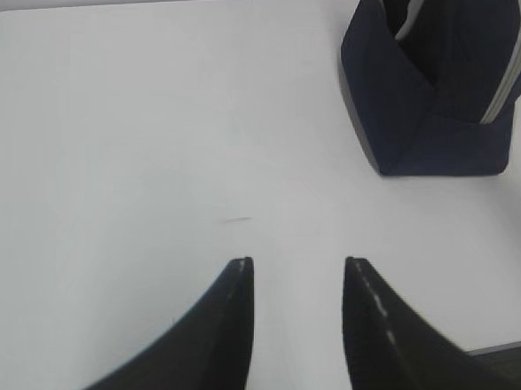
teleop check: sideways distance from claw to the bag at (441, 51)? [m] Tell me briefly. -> Maybe 0.126 m to the right.
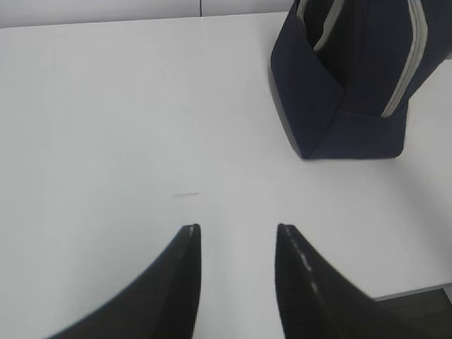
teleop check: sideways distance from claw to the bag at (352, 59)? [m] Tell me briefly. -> Maybe 0.125 m to the right.
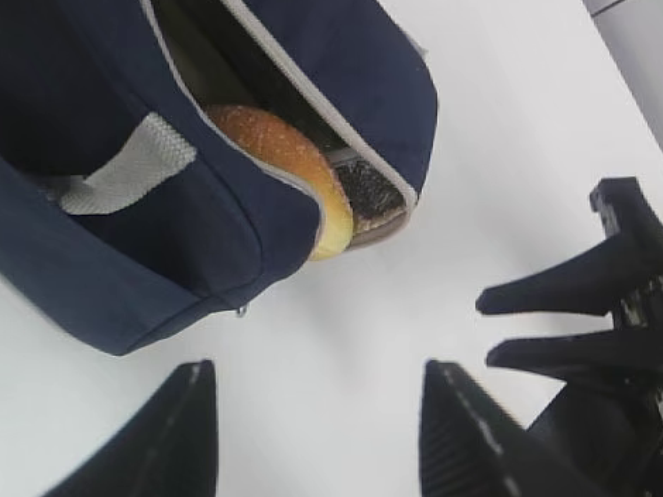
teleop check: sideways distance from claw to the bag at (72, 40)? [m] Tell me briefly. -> Maybe 0.080 m to the left.
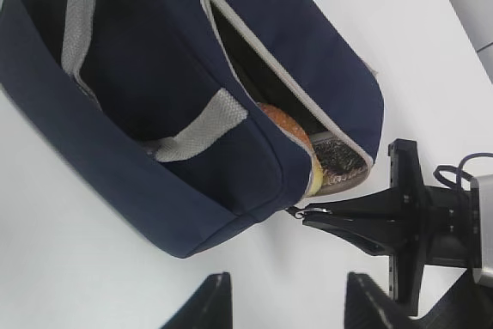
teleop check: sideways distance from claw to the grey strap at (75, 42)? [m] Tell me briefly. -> Maybe 0.119 m to the left.
